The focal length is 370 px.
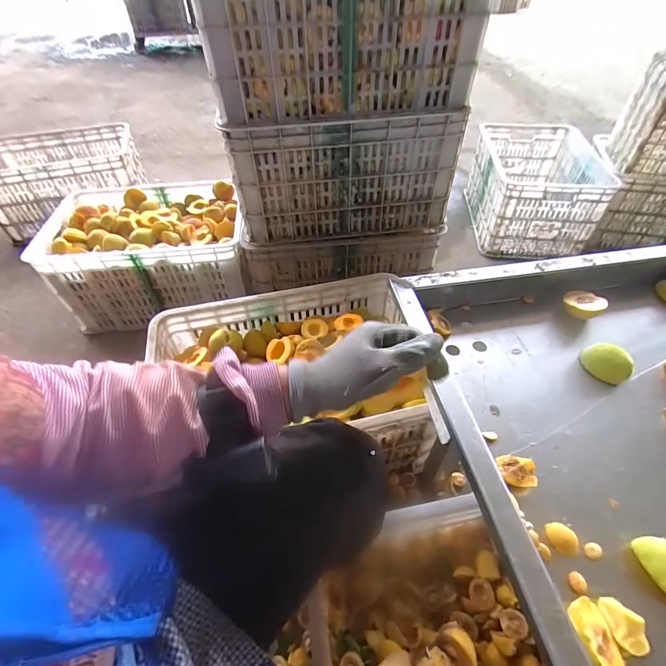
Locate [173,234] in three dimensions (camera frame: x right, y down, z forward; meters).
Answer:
(-0.442, -0.272, 1.024)

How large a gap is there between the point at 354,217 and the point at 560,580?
77.7cm

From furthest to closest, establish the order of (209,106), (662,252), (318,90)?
(209,106), (318,90), (662,252)

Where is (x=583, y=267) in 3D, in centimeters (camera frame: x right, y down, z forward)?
(38.5, -10.1, 56.8)

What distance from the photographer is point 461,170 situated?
6.124 feet

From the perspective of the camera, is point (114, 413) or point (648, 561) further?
point (648, 561)

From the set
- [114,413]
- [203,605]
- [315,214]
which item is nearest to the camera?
[114,413]

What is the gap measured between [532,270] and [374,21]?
492 millimetres

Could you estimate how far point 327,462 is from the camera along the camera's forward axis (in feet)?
1.14

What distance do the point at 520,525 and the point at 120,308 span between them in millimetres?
1098

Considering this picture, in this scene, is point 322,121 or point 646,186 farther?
point 646,186

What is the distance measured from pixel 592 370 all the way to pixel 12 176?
5.836 ft

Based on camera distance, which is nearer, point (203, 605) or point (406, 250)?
point (203, 605)

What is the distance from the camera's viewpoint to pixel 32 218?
4.540 ft

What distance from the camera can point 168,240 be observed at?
1014mm

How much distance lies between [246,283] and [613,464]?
877mm

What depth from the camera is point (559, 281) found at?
570 mm

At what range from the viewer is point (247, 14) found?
1.931 feet

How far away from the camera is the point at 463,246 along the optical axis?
4.823ft

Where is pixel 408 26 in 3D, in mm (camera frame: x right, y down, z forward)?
(128, -519, 627)

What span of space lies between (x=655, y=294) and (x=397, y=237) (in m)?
0.53

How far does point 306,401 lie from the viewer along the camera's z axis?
309 mm

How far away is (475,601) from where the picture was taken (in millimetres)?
462
